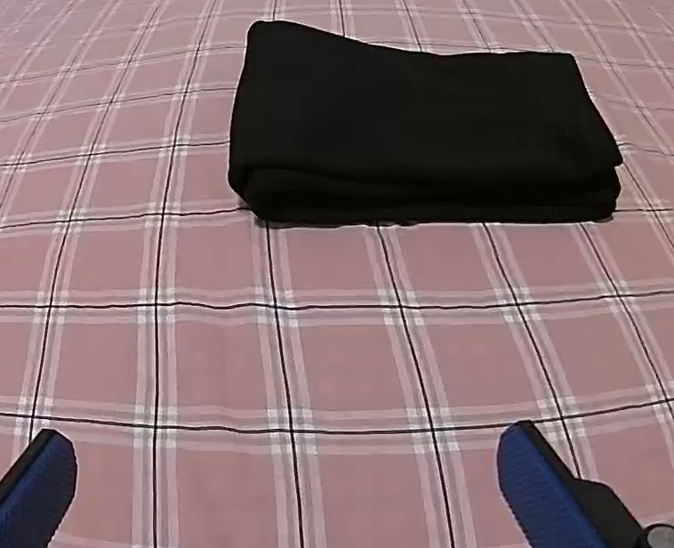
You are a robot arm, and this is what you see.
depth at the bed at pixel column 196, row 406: 0.308 metres
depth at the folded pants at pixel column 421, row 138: 0.396 metres
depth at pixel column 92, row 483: 0.274 metres
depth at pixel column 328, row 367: 0.326 metres
